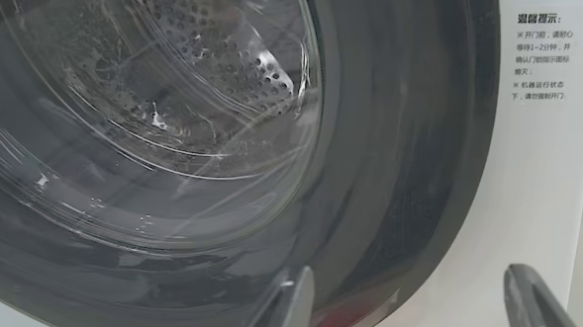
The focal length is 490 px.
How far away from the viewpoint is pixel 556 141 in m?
0.270

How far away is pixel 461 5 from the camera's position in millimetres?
241

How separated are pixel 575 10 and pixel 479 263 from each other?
16.9 centimetres

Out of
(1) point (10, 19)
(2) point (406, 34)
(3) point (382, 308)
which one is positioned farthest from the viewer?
(1) point (10, 19)

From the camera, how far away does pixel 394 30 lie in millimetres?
262

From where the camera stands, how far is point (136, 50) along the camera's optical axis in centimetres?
40.1

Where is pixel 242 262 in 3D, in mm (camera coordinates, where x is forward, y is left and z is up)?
(366, 35, -71)

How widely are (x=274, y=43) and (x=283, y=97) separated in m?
0.033

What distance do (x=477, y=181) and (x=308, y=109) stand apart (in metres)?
0.115

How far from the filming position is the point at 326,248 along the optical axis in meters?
0.331

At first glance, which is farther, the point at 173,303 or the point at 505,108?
the point at 173,303

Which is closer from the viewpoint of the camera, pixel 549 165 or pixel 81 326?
pixel 549 165

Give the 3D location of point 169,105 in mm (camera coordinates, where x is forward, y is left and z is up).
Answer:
(406, 83, 39)

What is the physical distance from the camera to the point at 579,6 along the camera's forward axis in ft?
0.784

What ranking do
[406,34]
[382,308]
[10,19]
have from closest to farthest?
1. [406,34]
2. [382,308]
3. [10,19]

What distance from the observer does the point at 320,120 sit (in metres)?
0.311

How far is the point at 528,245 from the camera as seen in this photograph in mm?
306

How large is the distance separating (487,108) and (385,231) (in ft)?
0.329

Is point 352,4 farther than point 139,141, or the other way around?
point 139,141

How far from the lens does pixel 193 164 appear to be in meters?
0.404

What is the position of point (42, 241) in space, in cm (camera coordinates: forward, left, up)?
(43.1, 18.7, -6.3)

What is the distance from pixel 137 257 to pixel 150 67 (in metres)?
0.138

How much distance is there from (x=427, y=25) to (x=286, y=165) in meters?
0.140
